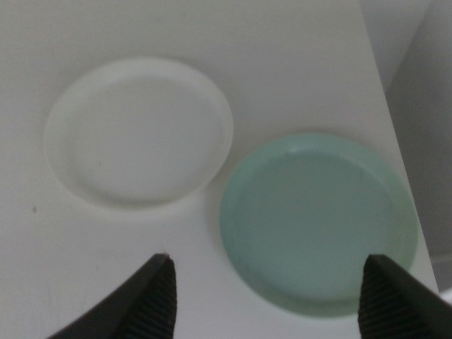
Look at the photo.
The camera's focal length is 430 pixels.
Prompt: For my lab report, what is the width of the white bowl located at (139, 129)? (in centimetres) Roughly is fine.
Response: approximately 20 centimetres

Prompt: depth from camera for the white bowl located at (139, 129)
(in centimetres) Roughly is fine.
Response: approximately 46 centimetres

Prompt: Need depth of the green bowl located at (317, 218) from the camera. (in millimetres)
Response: approximately 417 millimetres

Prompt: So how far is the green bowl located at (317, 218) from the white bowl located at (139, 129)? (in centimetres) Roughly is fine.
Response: approximately 21 centimetres

